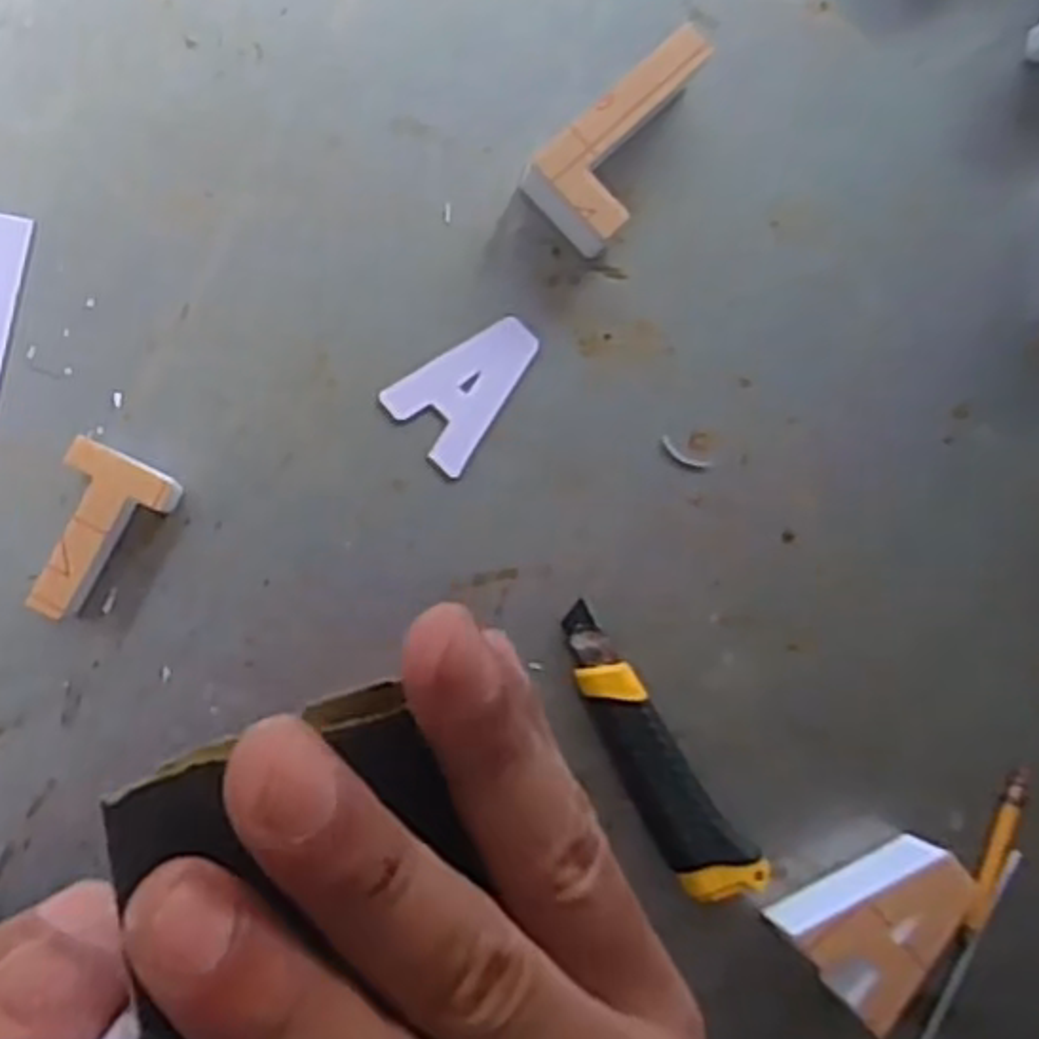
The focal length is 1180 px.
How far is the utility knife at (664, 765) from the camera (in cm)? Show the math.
Edge pixels: (562, 618), (751, 895)
Real size across the view: about 16.7 cm
Size in pixels = sqrt((751 - 562)^2 + (895 - 618)^2) = 335 px
Depth = focal length * real size / size in pixels = 1180 * 16.7 / 335 = 58.8 cm
